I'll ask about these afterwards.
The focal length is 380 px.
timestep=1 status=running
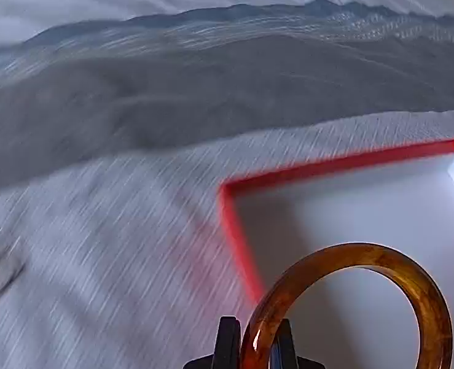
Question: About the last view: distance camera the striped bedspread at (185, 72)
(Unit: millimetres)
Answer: It's 353 millimetres away.

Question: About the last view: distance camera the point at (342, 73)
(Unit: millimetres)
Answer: 370 millimetres, roughly.

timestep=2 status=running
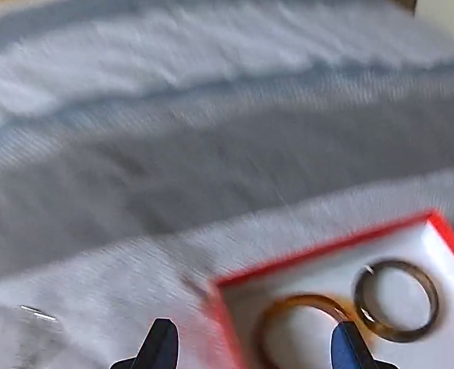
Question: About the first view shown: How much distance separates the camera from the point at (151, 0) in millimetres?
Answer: The camera is 481 millimetres from the point at (151, 0).

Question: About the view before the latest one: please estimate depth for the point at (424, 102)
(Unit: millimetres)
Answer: About 351 millimetres from the camera.

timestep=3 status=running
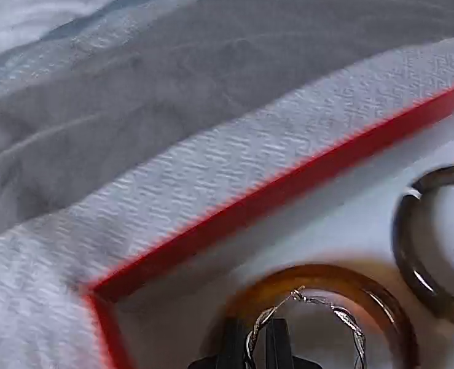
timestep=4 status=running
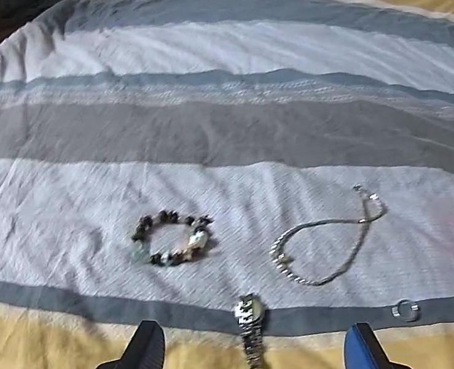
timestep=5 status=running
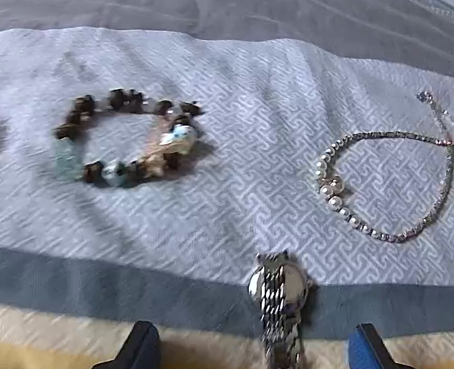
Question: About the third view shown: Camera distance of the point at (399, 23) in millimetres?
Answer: Roughly 229 millimetres from the viewpoint.

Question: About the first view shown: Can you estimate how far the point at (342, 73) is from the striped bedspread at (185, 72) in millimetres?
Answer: My estimate is 160 millimetres.

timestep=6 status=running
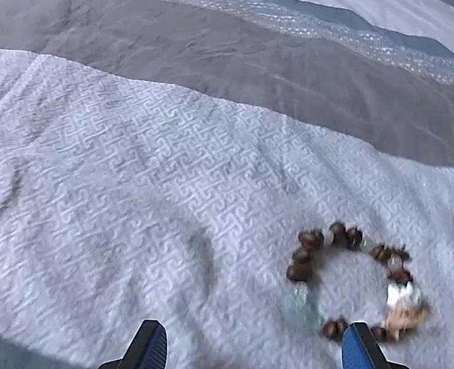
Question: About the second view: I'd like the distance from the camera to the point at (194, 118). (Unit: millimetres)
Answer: Depth: 437 millimetres.

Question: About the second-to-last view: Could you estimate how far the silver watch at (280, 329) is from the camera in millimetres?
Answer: Looks like 131 millimetres.

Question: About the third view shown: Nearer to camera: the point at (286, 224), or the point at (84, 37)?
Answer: The nearer one is the point at (286, 224).

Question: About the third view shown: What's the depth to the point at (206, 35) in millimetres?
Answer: Somewhere near 252 millimetres.

